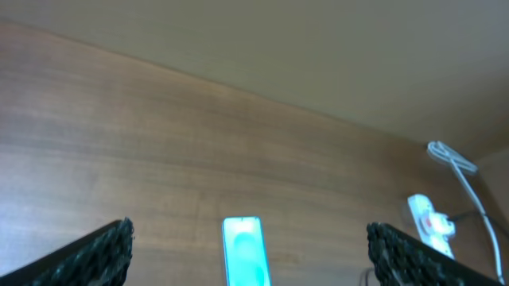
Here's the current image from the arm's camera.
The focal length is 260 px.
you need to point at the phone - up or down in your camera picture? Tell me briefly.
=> Down, in the image.
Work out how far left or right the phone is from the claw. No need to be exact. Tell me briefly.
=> 13 millimeters left, roughly.
